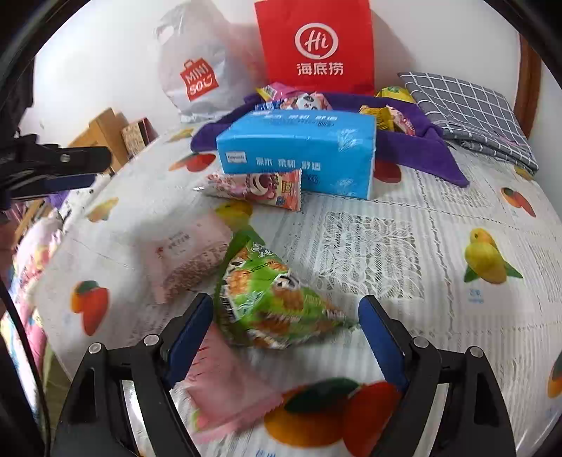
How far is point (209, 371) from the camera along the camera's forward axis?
92 millimetres

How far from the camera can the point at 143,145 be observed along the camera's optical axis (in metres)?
0.671

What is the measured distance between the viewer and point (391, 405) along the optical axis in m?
0.081

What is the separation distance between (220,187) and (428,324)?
215 mm

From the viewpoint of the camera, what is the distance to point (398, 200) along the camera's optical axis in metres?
0.186

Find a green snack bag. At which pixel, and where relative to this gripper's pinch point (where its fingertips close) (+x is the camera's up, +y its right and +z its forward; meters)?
(270,302), offset (0.008, -0.008, -0.033)

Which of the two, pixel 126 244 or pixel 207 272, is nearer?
pixel 207 272

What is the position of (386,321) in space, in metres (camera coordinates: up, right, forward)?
(-0.036, 0.044, 0.082)

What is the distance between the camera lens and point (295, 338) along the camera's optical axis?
0.101 m

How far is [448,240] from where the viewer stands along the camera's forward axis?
0.148 metres

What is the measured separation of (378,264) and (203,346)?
0.125m

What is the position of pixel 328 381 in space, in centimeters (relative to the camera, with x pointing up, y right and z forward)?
(-7.9, 2.4, 9.9)

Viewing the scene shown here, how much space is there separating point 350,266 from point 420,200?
111 mm

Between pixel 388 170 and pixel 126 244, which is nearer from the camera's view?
pixel 126 244

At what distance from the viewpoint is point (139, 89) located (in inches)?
20.88

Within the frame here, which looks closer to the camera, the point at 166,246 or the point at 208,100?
the point at 166,246

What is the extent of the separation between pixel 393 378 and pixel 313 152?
171mm

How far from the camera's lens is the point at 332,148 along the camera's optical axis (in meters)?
0.167
